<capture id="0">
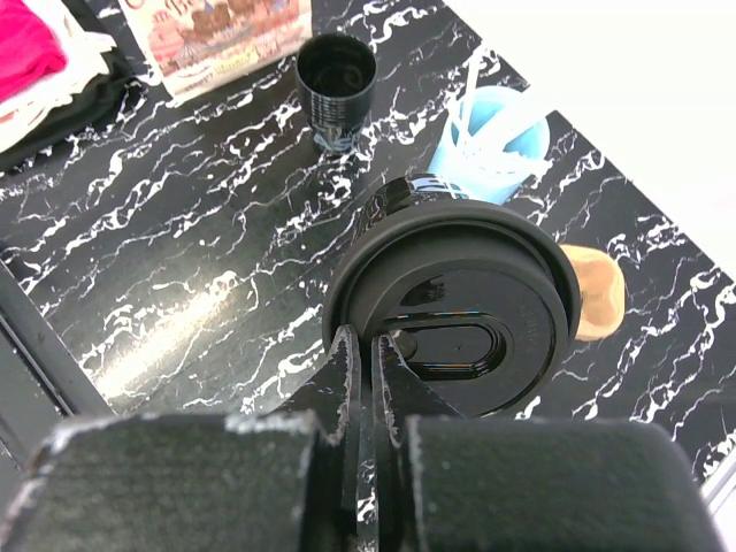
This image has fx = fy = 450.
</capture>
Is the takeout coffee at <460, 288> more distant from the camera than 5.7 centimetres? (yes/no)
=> yes
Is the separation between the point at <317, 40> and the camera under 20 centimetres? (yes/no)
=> no
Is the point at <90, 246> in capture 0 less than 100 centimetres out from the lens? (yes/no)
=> yes
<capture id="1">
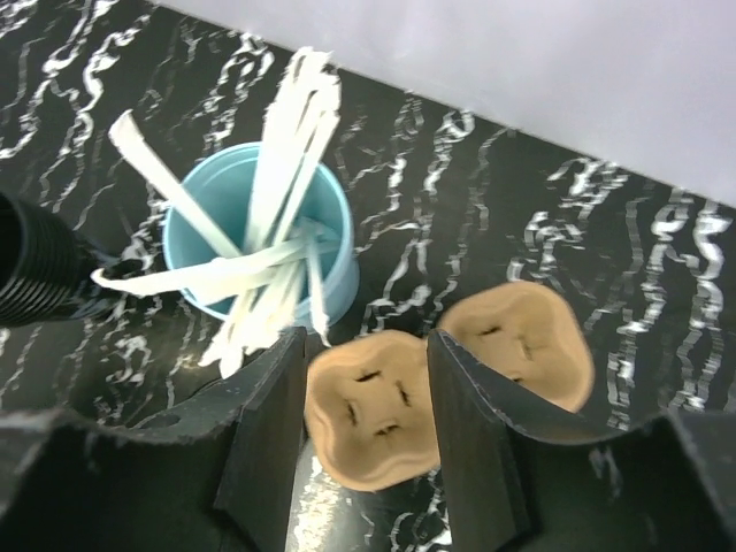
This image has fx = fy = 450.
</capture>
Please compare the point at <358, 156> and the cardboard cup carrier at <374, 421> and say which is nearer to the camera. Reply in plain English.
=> The closer one is the cardboard cup carrier at <374, 421>.
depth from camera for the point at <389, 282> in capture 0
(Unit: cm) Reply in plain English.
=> About 13.0 centimetres.
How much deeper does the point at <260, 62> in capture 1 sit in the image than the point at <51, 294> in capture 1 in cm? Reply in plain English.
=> Roughly 14.2 centimetres.
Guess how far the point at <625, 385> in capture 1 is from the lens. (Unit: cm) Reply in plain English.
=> Maybe 39.3 centimetres.
